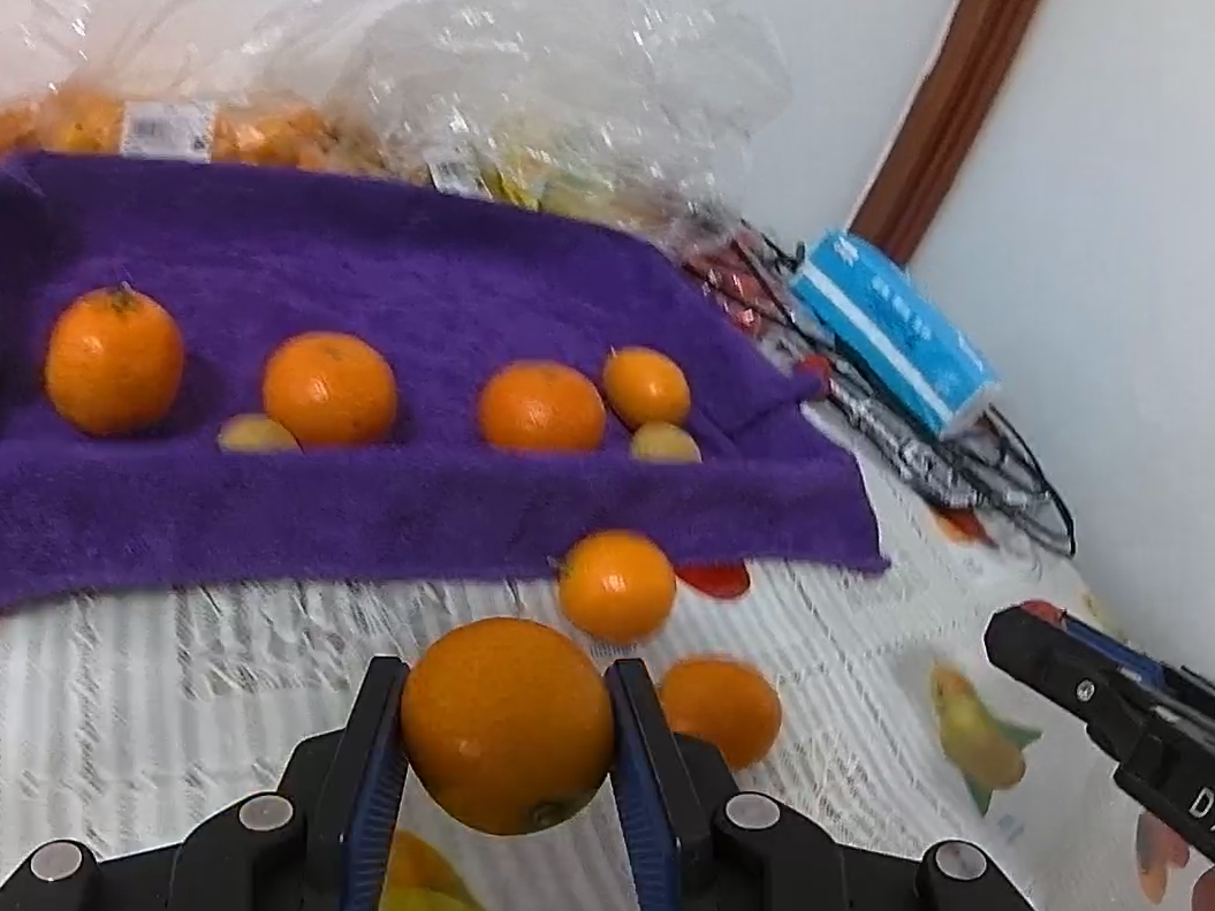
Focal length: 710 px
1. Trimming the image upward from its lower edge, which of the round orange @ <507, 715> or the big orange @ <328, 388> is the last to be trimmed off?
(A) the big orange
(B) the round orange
(A) the big orange
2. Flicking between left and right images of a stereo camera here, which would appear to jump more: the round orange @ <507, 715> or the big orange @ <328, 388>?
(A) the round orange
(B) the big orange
(A) the round orange
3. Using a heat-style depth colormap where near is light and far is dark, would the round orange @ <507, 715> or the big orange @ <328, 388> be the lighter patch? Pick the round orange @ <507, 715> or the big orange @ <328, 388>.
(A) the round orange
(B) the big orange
(A) the round orange
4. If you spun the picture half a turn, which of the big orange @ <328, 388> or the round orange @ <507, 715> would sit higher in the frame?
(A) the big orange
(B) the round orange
(B) the round orange
